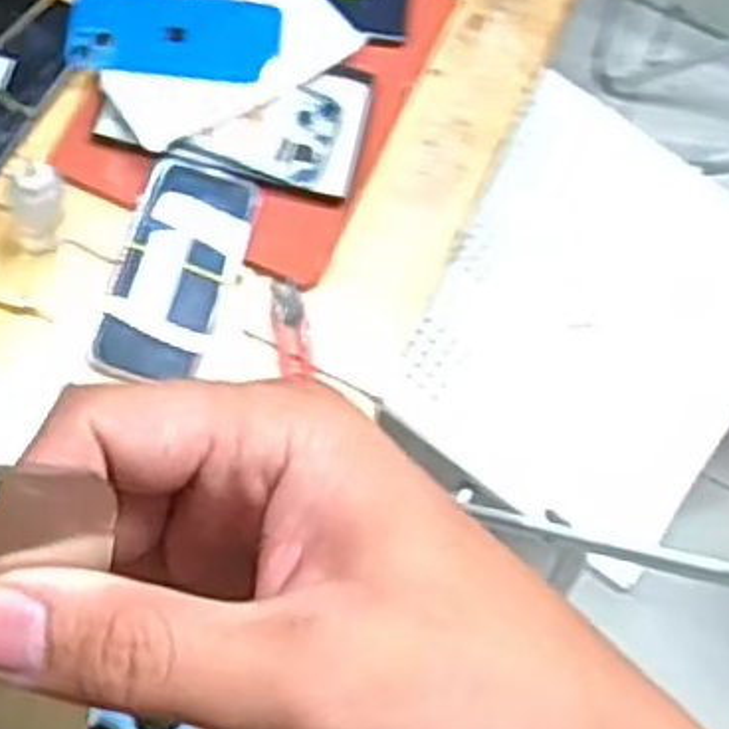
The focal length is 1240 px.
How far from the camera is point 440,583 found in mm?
232

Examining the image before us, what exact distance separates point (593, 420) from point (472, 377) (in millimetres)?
113

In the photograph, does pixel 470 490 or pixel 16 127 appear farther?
pixel 470 490

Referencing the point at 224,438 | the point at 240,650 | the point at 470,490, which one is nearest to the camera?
the point at 240,650

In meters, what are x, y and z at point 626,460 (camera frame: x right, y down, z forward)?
(0.224, 0.084, 1.138)

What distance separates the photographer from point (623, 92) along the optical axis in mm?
1640

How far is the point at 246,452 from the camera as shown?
237mm

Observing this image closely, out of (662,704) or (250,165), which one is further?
(250,165)

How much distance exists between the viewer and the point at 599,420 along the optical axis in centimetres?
114.1

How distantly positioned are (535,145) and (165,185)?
0.439m

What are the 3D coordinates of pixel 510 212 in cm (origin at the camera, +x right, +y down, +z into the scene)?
(12.4, -13.4, 113.1)

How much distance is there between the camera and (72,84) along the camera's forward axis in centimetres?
79.9

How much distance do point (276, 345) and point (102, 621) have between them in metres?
0.583

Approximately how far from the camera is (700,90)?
1.591m

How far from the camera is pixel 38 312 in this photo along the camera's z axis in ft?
2.521

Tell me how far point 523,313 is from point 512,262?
0.155 ft

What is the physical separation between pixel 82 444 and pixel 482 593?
0.080m

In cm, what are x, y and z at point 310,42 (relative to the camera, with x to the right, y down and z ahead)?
(-3.8, -21.4, 82.9)

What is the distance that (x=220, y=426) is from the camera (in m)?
0.237

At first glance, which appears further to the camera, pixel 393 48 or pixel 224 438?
pixel 393 48

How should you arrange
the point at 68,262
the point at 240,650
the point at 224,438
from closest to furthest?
the point at 240,650 → the point at 224,438 → the point at 68,262

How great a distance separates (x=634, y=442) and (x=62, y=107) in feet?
1.976

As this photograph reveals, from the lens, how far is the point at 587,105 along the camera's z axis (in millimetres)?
1146
